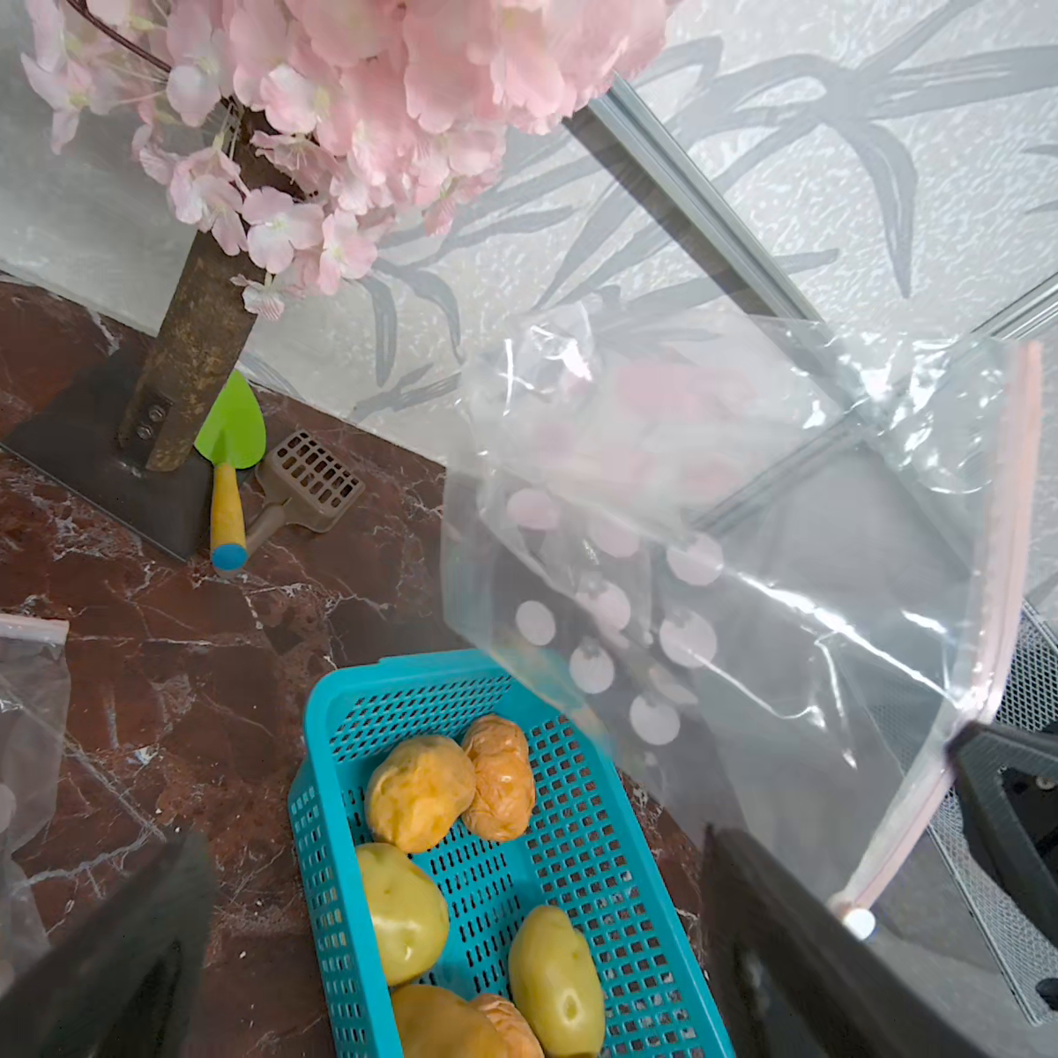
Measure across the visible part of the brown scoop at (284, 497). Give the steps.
Real span: about 7.7 cm
Endpoints: (257, 473), (323, 531)
Apparent span = sqrt((323 - 257)^2 + (531 - 473)^2) = 88 px
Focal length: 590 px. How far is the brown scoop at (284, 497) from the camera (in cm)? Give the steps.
Distance from the camera = focal length * real span / apparent span = 590 * 7.7 / 88 = 51.6 cm
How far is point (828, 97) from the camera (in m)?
0.529
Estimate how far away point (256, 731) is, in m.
0.419
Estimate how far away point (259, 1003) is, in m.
0.337
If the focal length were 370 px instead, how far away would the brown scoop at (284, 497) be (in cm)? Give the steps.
Distance from the camera = focal length * real span / apparent span = 370 * 7.7 / 88 = 32.4 cm
